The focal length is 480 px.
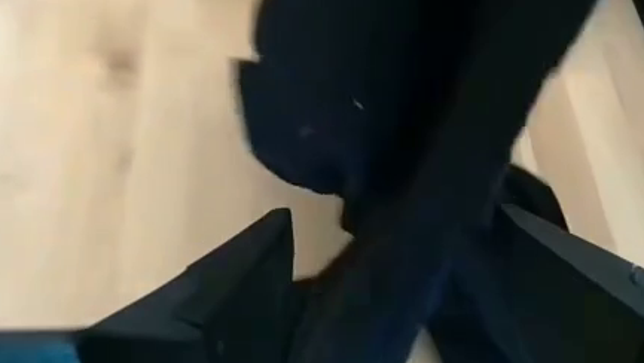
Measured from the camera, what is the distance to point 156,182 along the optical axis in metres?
0.377

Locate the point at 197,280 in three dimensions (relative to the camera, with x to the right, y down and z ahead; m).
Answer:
(-0.018, 0.014, 0.072)

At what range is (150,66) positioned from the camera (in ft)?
1.363

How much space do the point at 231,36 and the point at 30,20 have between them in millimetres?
179

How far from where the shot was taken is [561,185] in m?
0.385

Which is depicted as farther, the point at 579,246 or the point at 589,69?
the point at 589,69

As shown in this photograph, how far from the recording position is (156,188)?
0.376 meters

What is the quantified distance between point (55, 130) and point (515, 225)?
394mm

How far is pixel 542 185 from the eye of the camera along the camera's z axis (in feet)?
1.236

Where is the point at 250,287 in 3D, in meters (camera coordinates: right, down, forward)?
(-0.010, 0.016, 0.073)

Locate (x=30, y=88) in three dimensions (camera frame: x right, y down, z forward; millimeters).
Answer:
(-241, -78, 405)

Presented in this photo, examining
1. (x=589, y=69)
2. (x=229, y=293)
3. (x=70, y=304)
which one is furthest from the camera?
(x=589, y=69)

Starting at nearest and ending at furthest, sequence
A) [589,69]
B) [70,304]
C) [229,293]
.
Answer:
[229,293], [70,304], [589,69]

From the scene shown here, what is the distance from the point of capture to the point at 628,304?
0.203 ft

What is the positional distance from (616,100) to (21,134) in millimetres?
505

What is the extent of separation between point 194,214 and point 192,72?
129 mm

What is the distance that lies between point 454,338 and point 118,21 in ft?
1.260

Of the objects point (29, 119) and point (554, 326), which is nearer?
point (554, 326)

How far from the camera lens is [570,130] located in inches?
15.89

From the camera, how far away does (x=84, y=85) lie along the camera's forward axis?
407 millimetres

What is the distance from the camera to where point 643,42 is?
0.439 m

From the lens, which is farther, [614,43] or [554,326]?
[614,43]

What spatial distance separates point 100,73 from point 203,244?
17.8 centimetres
